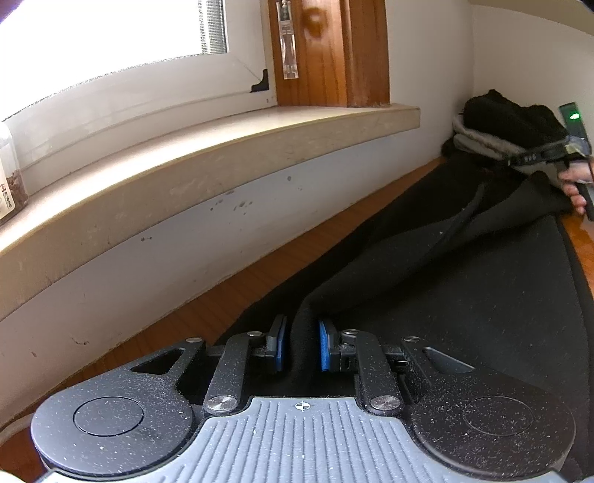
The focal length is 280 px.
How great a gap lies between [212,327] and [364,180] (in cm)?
23.8

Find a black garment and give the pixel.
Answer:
[427, 282]

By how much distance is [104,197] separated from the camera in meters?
0.100

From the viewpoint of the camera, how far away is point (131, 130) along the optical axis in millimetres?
198

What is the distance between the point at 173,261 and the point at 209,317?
47mm

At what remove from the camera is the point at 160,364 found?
7.9 centimetres

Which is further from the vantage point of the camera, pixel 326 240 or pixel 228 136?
pixel 326 240

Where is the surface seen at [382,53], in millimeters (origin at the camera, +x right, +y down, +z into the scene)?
(86, -217, 238)

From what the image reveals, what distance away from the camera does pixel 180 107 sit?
22.4 cm

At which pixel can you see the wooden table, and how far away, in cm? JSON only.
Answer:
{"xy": [208, 308], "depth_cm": 19.6}

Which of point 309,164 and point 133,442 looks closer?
point 133,442

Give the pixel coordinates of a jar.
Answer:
[9, 178]

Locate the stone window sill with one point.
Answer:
[208, 159]

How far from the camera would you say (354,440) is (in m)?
0.048

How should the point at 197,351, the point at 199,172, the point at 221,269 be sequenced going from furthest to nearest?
the point at 221,269 > the point at 199,172 > the point at 197,351

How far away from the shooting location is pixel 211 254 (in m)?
0.203

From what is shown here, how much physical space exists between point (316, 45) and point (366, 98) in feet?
0.258

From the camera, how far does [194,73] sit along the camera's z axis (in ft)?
0.712

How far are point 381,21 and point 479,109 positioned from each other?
39.2 centimetres

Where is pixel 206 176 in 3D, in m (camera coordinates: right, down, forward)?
(-0.051, -0.040, 0.137)

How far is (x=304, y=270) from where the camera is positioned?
20.3 cm
